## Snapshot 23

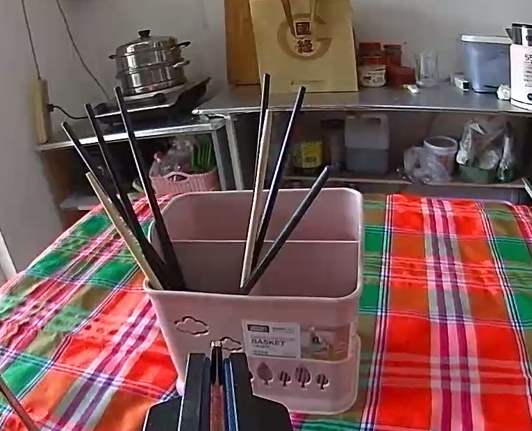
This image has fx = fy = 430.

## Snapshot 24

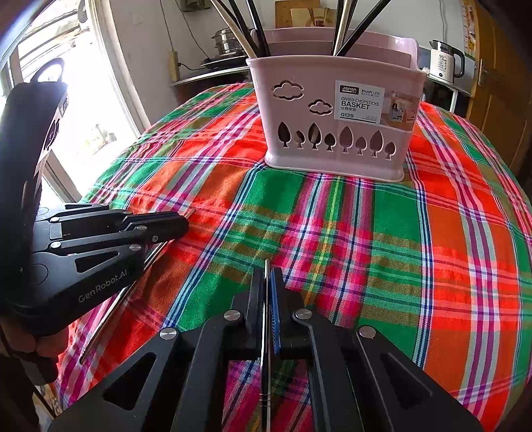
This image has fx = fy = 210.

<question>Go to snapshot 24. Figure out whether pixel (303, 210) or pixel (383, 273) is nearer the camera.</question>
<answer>pixel (383, 273)</answer>
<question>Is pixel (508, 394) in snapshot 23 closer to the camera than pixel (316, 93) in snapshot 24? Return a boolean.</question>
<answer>false</answer>
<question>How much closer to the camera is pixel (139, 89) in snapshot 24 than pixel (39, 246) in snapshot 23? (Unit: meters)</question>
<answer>0.58</answer>
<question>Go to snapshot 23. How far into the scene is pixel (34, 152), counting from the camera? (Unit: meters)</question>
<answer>1.38</answer>
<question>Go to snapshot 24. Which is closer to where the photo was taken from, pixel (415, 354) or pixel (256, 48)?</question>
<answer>pixel (415, 354)</answer>
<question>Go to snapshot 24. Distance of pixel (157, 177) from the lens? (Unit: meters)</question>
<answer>0.22</answer>
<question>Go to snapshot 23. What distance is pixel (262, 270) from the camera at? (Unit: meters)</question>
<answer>0.25</answer>
